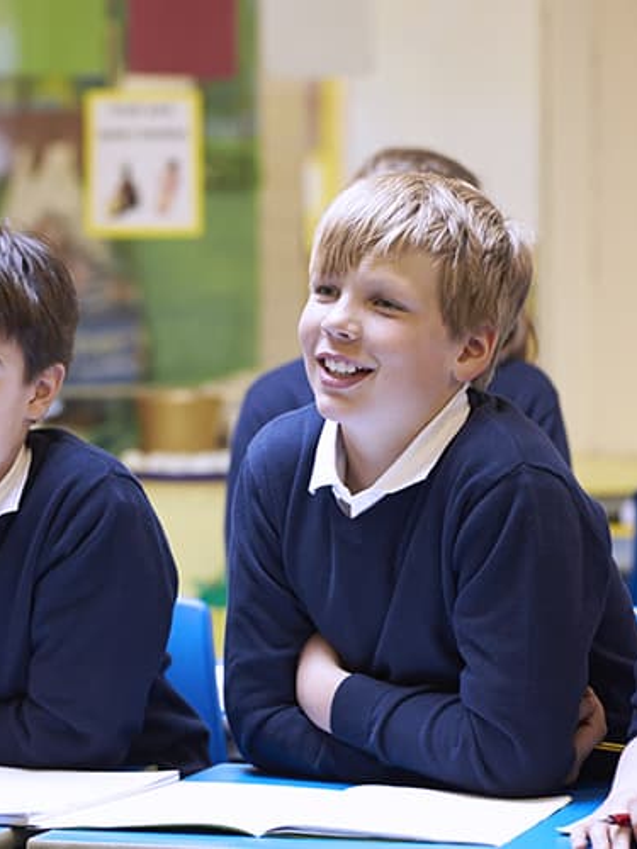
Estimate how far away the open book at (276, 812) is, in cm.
326.5
